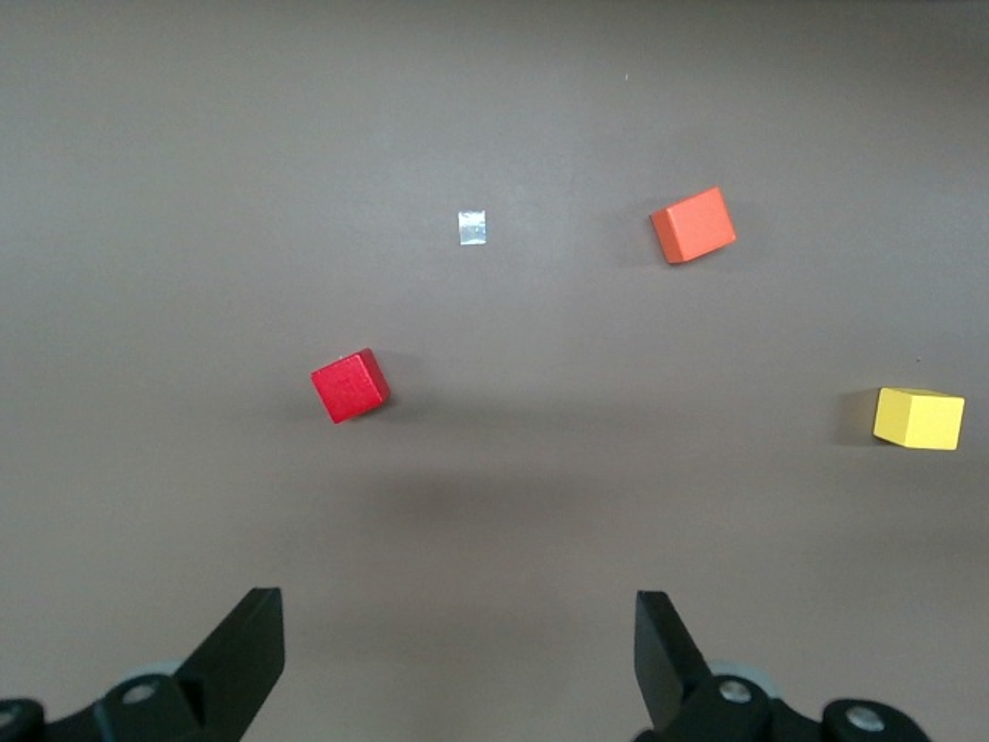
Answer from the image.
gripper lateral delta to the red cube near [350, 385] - 0.12 m left
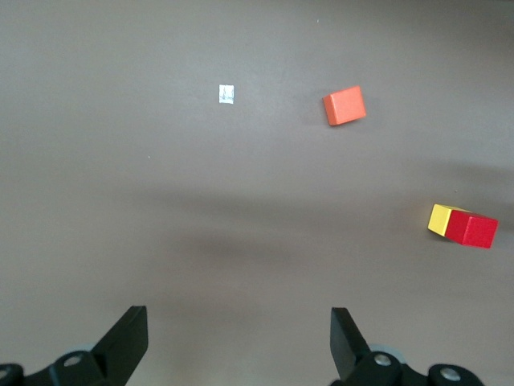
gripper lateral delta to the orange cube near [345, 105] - 0.15 m right
